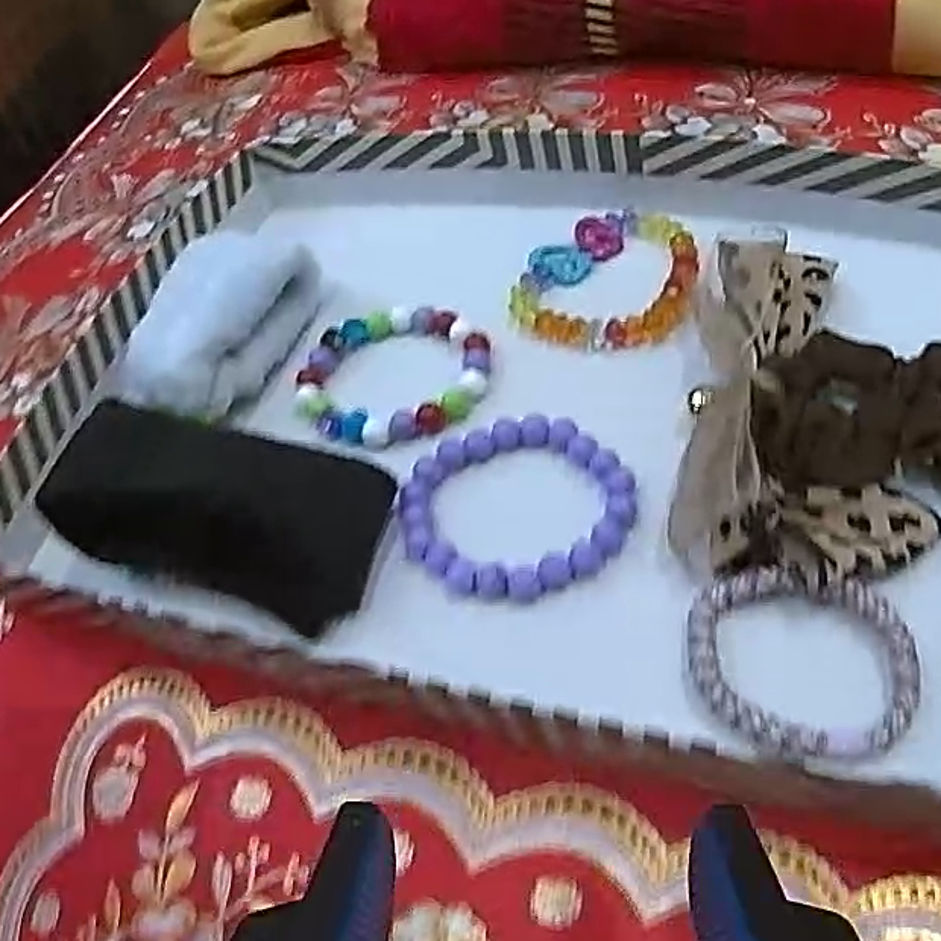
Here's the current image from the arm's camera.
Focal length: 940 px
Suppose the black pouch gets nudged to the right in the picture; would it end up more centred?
yes
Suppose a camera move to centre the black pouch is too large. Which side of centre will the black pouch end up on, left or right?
right
